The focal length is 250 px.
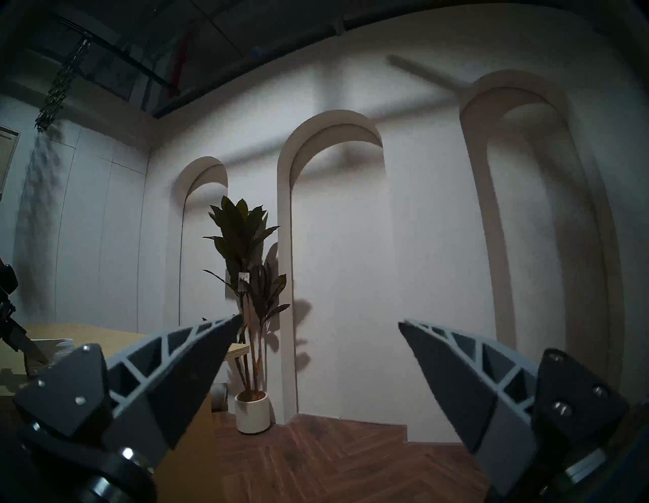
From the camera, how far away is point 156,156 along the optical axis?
2543 millimetres

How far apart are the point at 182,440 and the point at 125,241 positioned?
8.161ft

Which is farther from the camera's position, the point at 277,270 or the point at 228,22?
the point at 228,22

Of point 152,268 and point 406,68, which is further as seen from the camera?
point 152,268

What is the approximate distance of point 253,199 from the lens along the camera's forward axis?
6.256 ft

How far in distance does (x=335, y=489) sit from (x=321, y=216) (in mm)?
1622

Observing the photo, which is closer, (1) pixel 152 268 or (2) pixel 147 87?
(1) pixel 152 268

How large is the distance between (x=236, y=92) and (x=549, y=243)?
9.167ft

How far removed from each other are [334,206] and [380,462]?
5.233 ft

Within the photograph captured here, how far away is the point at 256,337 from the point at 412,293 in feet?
3.55

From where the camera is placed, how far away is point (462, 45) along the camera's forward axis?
1.43 m

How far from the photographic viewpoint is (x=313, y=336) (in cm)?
176.2

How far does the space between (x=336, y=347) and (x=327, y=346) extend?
2.46 inches

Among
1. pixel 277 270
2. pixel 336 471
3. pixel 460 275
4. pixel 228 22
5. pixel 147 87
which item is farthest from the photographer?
pixel 147 87

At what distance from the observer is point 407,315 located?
4.464 feet

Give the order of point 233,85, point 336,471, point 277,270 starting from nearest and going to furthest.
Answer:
point 336,471, point 277,270, point 233,85

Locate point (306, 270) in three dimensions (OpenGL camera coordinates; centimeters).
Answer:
(-11.3, -14.1, -186.6)

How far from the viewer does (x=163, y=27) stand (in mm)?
2846

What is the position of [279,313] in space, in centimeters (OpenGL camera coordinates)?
(-28.5, -42.3, -168.1)

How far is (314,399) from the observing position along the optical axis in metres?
1.69

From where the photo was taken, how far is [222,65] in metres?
3.75

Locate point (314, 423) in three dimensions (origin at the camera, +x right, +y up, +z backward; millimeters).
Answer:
(-42, -1150, -1555)

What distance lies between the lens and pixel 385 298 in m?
1.60
